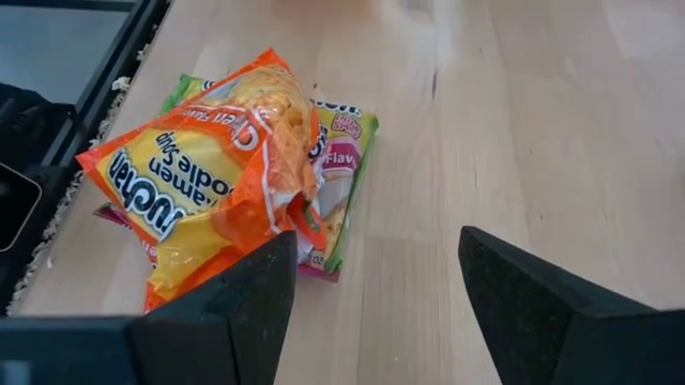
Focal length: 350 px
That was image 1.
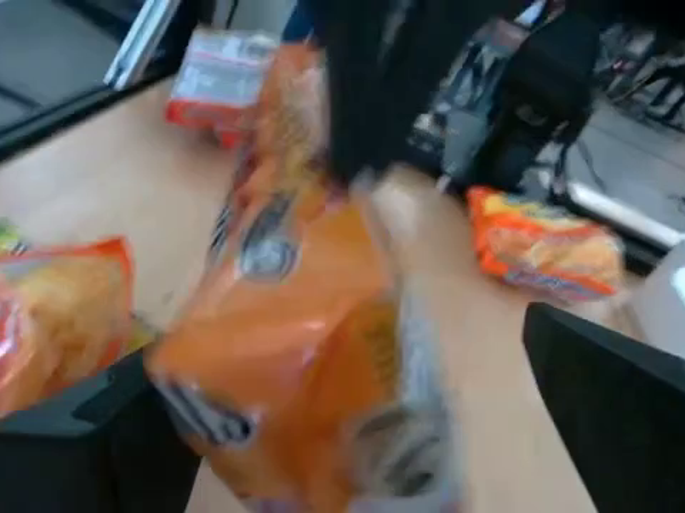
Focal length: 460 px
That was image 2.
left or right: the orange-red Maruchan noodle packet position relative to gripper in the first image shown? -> Left.
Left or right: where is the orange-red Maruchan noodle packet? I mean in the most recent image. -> Right.
